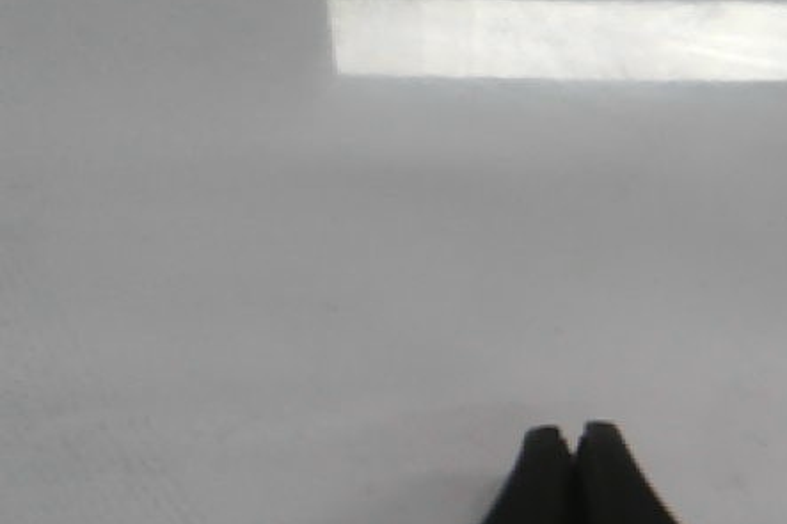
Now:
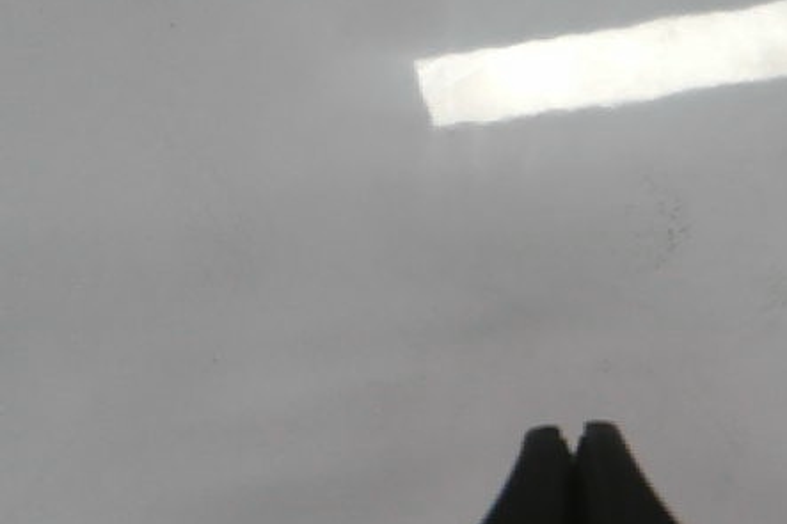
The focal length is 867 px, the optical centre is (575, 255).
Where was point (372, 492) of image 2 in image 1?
[179, 138]
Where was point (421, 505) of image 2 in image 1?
[243, 162]
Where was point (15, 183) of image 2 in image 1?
out of view
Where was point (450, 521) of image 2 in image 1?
[278, 186]
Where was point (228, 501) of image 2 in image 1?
out of view
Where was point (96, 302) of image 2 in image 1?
out of view
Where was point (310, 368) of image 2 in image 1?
out of view
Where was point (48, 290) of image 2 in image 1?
out of view
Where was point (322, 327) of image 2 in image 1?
out of view
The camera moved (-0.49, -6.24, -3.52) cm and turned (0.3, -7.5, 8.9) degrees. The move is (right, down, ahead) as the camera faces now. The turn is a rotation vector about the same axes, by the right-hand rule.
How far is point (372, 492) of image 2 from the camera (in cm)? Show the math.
In image 1: (179, 138)
Lens distortion: small
With the camera's turn undone = (179, 138) rotated by (-0.3, 7.5, -8.9) degrees = (297, 199)
Parallax in y = 199 - 492 = -293 px
Pixels from centre = 199 - 255 = -56 px
Depth = (focal length * move down - pixels from centre * move ahead) / parallax = (867 * (-6.24) - (-56) * (-3.52)) / (-293) = (-5410.08 - 197.12) / (-293) = -5607.2 / (-293) = 19.1 cm
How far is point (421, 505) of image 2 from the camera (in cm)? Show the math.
In image 1: (243, 162)
Lens distortion: small
With the camera's turn undone = (243, 162) rotated by (-0.3, 7.5, -8.9) degrees = (358, 212)
Parallax in y = 212 - 505 = -293 px
Pixels from centre = 212 - 255 = -43 px
Depth = (focal length * move down - pixels from centre * move ahead) / parallax = (867 * (-6.24) - (-43) * (-3.52)) / (-293) = (-5410.08 - 151.36) / (-293) = -5561.44 / (-293) = 19.0 cm
